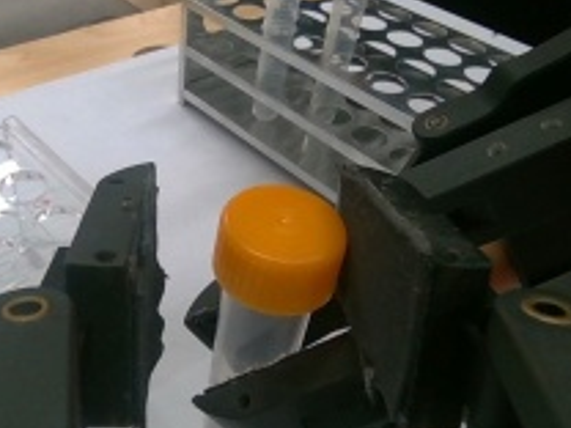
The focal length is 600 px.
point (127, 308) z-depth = 7.6cm
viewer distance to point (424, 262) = 7.2cm
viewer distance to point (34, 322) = 6.5cm
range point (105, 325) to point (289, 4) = 25.5cm
